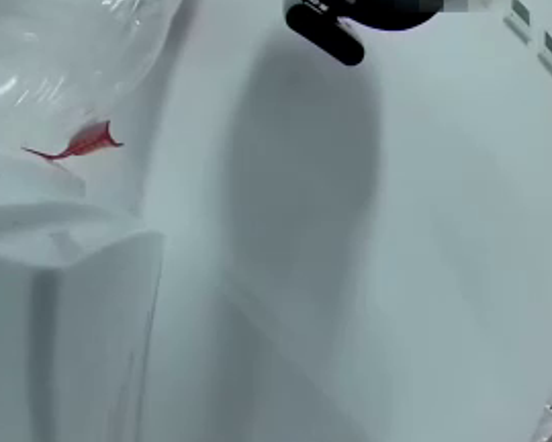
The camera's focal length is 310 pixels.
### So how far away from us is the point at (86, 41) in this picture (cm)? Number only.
26.6

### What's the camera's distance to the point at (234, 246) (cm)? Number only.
35.2

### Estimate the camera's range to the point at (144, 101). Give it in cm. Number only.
33.0

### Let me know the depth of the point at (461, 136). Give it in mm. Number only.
452

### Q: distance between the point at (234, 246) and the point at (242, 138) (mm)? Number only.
124

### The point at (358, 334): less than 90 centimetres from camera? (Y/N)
Y

